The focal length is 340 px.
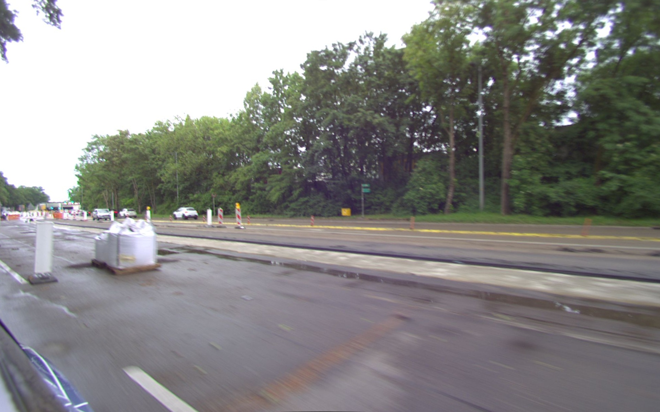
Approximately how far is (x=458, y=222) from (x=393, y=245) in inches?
492

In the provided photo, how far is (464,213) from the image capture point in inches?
925

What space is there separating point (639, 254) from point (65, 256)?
17015 mm

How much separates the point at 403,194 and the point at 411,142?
6237mm

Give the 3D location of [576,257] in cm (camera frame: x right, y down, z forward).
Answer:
(612, 124, 834)

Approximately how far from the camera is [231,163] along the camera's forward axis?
48746 mm

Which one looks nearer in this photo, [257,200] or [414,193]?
[414,193]

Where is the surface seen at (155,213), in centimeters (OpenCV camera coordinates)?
(-2952, 139, 5974)

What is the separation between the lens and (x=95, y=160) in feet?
243

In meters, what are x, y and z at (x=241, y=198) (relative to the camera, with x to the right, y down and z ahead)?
(-10.60, -0.77, 43.75)

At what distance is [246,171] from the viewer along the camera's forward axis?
4495cm

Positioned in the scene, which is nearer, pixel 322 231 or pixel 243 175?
pixel 322 231

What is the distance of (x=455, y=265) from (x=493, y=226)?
527 inches

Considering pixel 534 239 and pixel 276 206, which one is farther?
pixel 276 206

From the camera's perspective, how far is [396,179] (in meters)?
33.2

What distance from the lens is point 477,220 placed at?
71.1 feet

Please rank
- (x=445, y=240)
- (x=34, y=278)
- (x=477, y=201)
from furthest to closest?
(x=477, y=201) > (x=445, y=240) > (x=34, y=278)

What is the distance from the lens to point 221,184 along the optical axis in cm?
4428

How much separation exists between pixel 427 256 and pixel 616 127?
17.4 metres

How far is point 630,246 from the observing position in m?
9.99

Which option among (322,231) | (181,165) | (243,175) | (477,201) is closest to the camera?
(322,231)

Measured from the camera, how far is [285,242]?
542 inches

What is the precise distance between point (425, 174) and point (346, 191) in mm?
8731
